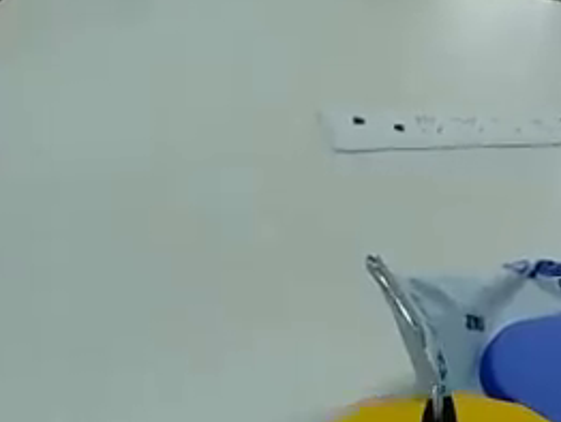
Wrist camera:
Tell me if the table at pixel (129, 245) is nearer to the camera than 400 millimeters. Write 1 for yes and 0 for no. 1
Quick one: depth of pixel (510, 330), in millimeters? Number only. 139
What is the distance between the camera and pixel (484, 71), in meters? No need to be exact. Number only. 0.46
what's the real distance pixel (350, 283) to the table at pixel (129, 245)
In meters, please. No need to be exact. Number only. 0.13
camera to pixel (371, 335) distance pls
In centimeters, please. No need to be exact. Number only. 21
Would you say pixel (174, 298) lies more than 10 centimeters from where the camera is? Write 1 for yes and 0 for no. 1
